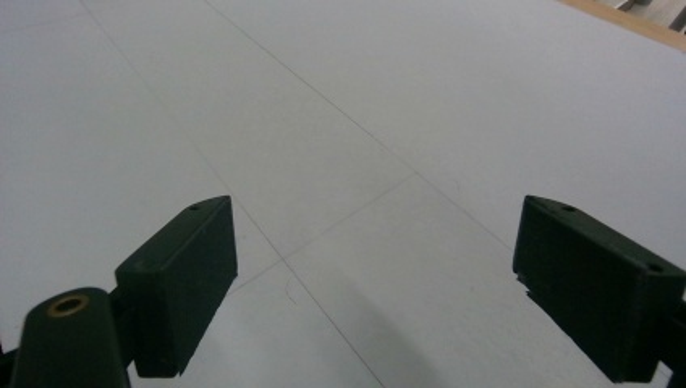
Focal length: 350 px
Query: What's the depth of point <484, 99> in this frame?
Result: 25.9 cm
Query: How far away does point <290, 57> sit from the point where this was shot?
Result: 27.9 cm
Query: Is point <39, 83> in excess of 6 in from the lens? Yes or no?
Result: yes
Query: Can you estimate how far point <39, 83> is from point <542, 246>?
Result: 31.6 cm
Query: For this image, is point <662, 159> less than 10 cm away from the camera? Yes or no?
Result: no
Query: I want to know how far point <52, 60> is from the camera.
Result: 25.9 cm
